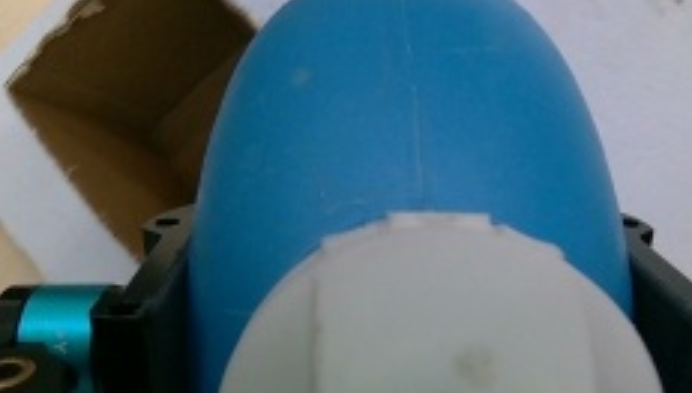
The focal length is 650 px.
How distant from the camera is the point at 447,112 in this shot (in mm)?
82

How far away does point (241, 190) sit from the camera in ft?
0.275

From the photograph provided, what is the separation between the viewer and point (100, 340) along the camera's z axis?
0.251 ft

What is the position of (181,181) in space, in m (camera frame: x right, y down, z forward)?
(-0.105, -0.009, 0.411)

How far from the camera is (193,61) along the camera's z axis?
15.29 inches

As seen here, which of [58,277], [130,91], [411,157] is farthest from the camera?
[58,277]

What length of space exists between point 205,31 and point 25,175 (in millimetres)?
177

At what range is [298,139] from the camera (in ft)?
0.270

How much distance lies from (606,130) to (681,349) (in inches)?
13.89

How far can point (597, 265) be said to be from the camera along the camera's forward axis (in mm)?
82

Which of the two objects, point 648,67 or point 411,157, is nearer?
point 411,157

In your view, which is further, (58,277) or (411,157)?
(58,277)

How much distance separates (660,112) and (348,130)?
1.243ft

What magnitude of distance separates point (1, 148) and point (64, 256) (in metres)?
0.087

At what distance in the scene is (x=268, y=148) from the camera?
8.4 cm

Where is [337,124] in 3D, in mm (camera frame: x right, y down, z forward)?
(-1, -9, 82)

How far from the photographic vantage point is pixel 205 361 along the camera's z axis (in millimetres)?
84

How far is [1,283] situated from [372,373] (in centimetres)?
47.4

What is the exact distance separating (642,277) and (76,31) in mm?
256

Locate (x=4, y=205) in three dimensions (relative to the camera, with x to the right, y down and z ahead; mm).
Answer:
(-236, 6, 441)

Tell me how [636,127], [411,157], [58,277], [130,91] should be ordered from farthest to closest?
[58,277] → [636,127] → [130,91] → [411,157]

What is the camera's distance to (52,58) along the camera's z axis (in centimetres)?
27.9
